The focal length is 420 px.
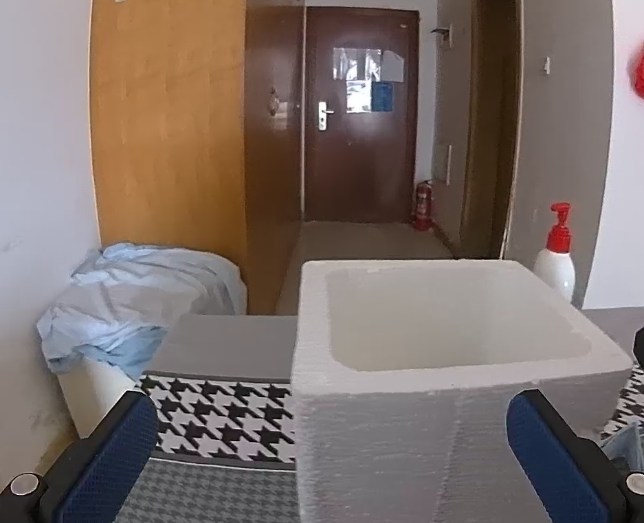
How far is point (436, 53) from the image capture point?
3.388m

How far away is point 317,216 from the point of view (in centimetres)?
392.3

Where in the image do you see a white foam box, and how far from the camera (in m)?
(397, 452), 0.176 m

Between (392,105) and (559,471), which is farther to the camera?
(392,105)

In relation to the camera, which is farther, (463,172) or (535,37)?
(463,172)

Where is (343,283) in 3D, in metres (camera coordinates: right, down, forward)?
(0.016, 0.016, 0.312)

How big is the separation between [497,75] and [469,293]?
2.669 meters

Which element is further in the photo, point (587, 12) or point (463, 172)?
point (463, 172)

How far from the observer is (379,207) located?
388.2 centimetres

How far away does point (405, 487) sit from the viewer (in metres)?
0.185

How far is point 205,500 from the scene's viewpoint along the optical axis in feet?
0.922

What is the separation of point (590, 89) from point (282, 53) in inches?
63.06

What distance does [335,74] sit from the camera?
11.460 ft

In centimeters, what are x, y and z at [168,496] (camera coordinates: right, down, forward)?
(-12.2, 18.4, 28.0)

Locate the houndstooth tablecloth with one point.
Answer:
[218,421]

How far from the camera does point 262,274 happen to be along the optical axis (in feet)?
5.807

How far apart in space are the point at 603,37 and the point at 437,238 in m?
2.443

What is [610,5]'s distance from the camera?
1012 mm

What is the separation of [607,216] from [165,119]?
5.156 feet
